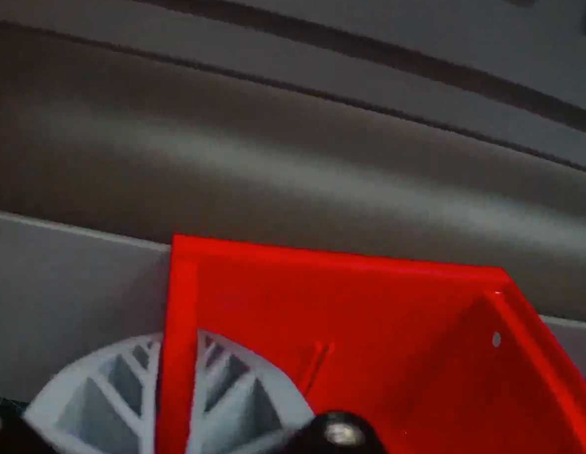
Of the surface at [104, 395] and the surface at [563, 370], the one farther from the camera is the surface at [563, 370].
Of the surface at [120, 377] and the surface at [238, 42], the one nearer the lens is the surface at [120, 377].
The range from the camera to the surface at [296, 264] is 14.6 cm.
